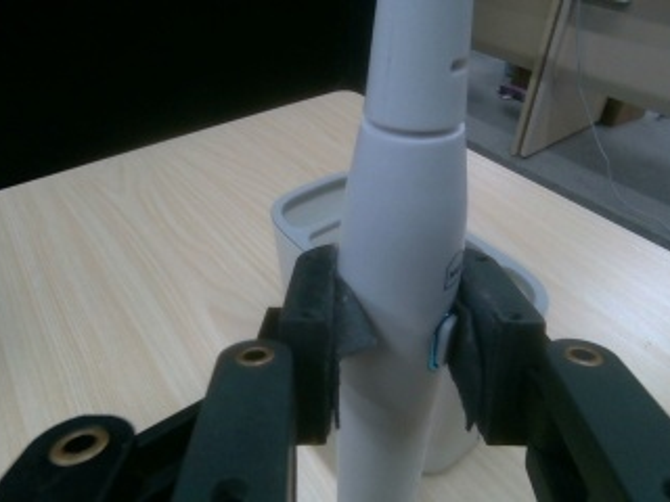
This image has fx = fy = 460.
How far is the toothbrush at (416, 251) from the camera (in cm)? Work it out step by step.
Actual span ≈ 2.4 cm
Edge pixels: (339, 243), (462, 257)
Span in pixels = √((462 − 339)² + (257 − 243)²) = 124 px
Distance = focal length × actual span ÷ span in pixels = 460 × 2.4 ÷ 124 = 8.9 cm
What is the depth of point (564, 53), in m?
1.512
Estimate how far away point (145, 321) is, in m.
0.340
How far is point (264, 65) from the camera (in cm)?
69.7
